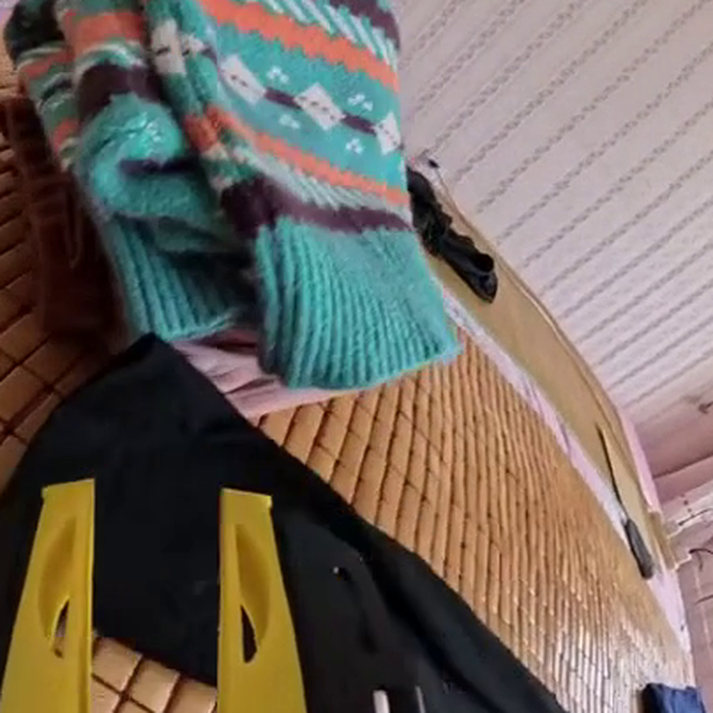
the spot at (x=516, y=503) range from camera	718 mm
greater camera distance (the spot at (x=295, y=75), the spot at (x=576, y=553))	The spot at (x=576, y=553)
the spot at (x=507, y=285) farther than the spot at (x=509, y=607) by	1166 mm
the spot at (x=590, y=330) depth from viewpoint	2186 mm
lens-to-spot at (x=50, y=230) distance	272 mm
